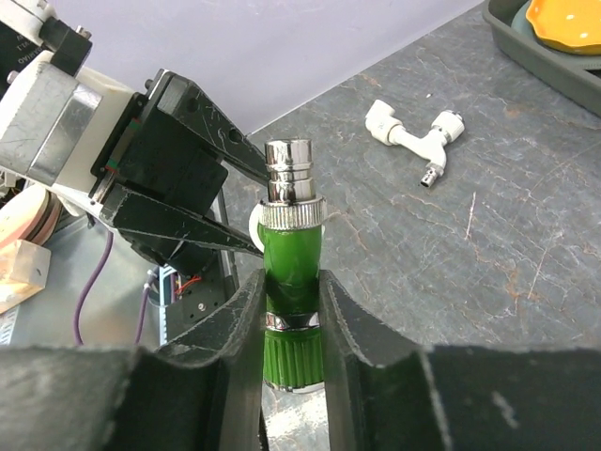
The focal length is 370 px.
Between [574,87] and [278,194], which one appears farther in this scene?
[574,87]

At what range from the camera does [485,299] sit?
1.231ft

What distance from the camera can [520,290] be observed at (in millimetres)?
366

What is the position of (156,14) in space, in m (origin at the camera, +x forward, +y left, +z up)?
(0.588, 0.230, 0.342)

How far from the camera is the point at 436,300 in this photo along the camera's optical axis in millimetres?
396

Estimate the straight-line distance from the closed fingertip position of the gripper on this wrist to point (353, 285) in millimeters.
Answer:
310

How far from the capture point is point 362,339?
0.261 feet

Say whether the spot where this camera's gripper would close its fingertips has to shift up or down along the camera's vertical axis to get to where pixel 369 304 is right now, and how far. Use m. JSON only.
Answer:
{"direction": "down", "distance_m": 0.070}

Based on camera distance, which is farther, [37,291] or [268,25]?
[37,291]

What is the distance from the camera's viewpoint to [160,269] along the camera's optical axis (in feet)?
2.00

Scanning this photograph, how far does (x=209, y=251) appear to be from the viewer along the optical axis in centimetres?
54.6

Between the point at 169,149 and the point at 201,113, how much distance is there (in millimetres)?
30

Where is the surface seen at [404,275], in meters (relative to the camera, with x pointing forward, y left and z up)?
(0.426, -0.122, -0.057)

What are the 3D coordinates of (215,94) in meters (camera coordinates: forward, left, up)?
(0.709, 0.161, 0.255)

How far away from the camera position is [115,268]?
66.2 centimetres

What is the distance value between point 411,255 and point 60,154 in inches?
14.83

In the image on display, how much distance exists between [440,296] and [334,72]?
0.52 meters

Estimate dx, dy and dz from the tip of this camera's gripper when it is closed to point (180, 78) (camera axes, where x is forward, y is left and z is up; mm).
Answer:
(37, 58, 96)

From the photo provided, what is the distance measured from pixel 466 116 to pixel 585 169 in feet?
0.54

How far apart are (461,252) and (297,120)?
0.39 m

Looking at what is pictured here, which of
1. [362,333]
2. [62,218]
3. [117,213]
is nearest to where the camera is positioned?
[362,333]

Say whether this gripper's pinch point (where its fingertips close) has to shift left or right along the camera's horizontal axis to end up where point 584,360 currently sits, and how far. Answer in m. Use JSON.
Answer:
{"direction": "right", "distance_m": 0.029}

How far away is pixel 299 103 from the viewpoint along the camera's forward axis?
714 mm

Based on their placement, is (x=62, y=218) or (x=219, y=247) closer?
(x=219, y=247)

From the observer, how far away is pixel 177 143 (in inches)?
8.32

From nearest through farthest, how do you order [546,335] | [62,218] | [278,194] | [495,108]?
1. [278,194]
2. [546,335]
3. [495,108]
4. [62,218]

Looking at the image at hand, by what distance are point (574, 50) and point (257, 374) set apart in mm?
575
